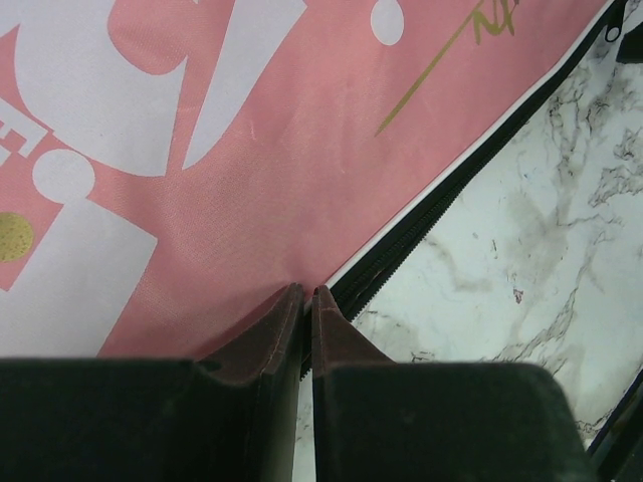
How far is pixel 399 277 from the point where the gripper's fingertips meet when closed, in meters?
0.050

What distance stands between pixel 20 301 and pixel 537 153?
0.782 ft

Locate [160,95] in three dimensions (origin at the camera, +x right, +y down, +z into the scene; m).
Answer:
(-0.048, -0.044, 0.115)

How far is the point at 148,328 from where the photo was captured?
0.121 metres

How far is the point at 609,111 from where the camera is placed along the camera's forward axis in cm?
24.2

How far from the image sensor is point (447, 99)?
161mm

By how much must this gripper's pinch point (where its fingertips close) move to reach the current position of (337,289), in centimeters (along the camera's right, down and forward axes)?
(1.2, -0.1, 0.9)

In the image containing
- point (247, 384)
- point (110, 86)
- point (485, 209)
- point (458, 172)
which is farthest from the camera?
point (485, 209)

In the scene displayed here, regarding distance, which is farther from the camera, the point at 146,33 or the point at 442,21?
the point at 442,21

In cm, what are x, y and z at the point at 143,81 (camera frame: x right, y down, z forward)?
(-5.2, -4.7, 11.3)

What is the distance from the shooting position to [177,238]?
0.123 metres

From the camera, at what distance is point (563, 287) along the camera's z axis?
222 mm

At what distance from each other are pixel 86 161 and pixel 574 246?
243 mm

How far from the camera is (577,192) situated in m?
0.229

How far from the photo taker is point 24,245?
108 mm

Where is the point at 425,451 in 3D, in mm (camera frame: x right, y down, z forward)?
(8, 15, 29)

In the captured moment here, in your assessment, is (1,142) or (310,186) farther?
(310,186)

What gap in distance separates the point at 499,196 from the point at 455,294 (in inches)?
2.29

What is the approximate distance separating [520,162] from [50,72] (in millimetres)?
208

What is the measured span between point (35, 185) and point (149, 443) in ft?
0.328

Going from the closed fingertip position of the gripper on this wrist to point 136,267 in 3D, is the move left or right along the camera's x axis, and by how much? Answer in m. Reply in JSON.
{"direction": "left", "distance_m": 0.051}

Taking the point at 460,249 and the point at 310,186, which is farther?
the point at 460,249

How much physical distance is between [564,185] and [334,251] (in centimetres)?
15.6

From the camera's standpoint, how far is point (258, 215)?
13.6cm

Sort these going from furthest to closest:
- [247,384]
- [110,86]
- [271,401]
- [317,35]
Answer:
1. [317,35]
2. [110,86]
3. [271,401]
4. [247,384]

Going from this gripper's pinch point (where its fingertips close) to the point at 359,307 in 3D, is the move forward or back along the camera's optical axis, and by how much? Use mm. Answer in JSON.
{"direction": "forward", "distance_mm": 19}

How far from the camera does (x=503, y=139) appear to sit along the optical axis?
186 millimetres
